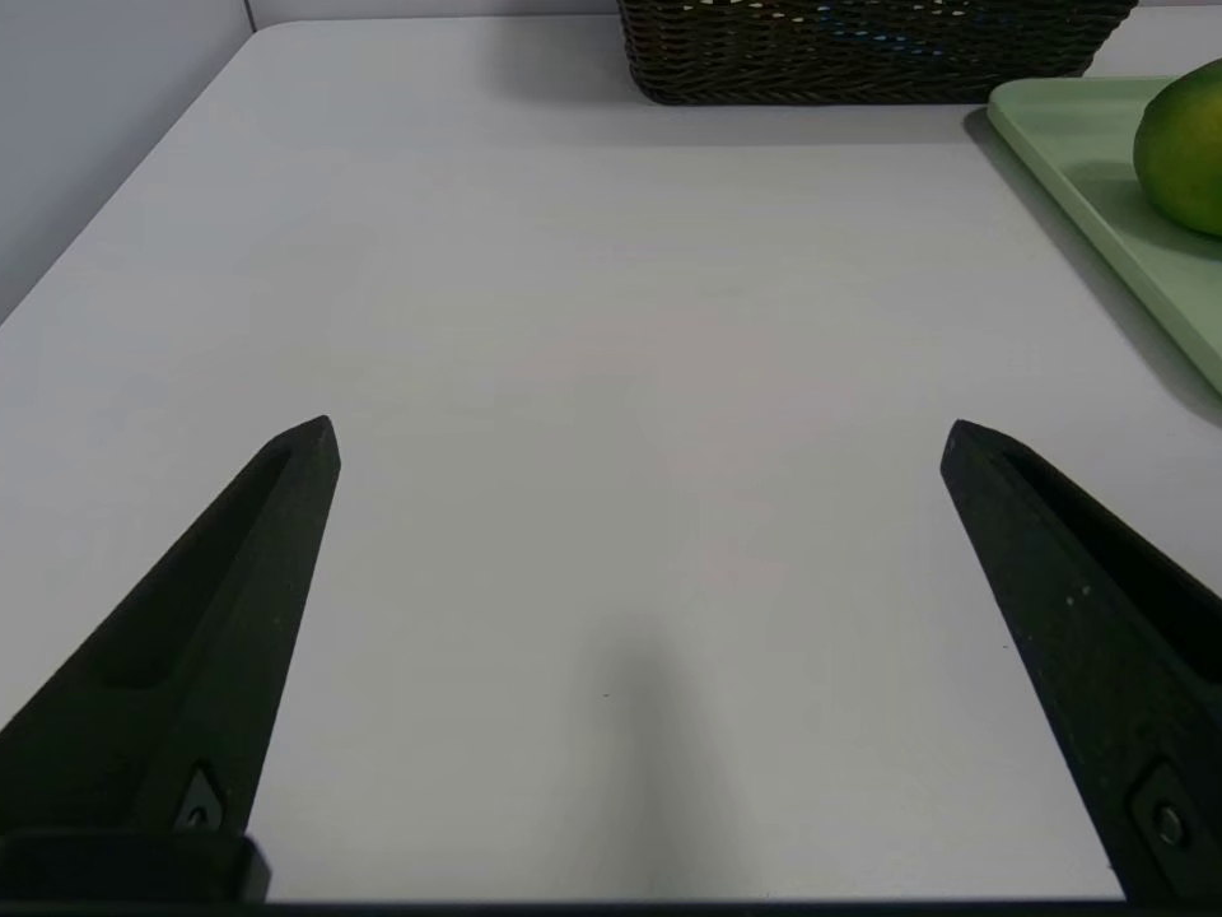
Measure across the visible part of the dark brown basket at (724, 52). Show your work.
Actual size ≈ 23.7 cm
Opposite edges: (628, 52), (1095, 52)
Apparent size = 1095 − 628 = 467 px
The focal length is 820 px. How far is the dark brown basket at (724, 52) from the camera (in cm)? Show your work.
Depth = focal length × actual size / apparent size = 820 × 23.7 / 467 = 41.6 cm
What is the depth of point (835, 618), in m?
0.208
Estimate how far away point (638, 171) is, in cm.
38.7
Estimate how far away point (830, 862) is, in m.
0.166
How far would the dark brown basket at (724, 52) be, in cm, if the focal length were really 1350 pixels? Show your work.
Depth = focal length × actual size / apparent size = 1350 × 23.7 / 467 = 68.5 cm
